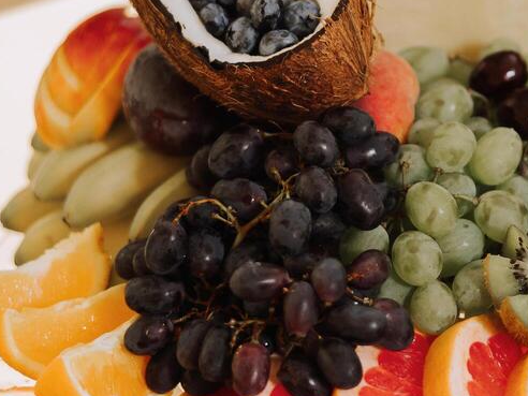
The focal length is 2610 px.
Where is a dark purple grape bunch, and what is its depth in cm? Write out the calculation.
Pixel: (266, 264)
Opposite edges: (169, 391), (370, 119)
Apparent size = √((370 − 169)² + (391 − 119)²) = 338 px
Physical size ≈ 13.9 cm
Depth = focal length × physical size / apparent size = 2610 × 13.9 / 338 = 107.3 cm
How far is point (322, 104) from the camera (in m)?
1.115
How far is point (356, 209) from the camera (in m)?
1.083
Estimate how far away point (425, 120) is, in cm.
115.7
